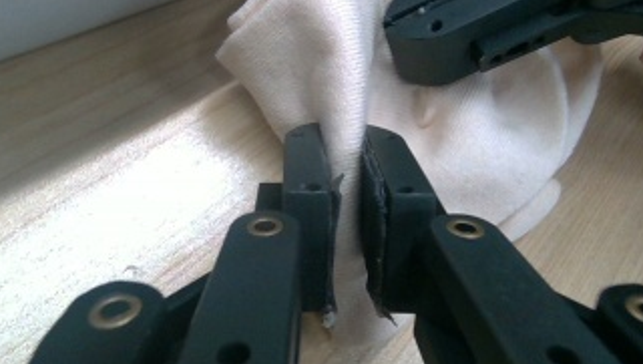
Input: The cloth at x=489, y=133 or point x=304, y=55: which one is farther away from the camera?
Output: Looks like the cloth at x=489, y=133.
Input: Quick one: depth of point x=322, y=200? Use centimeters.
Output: Maybe 7.5 cm.
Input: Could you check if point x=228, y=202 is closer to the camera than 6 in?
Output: Yes.
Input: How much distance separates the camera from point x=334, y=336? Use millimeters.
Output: Looks like 102 mm.
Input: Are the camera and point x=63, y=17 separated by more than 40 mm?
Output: Yes.
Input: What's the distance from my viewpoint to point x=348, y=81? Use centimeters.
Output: Estimated at 8.9 cm.
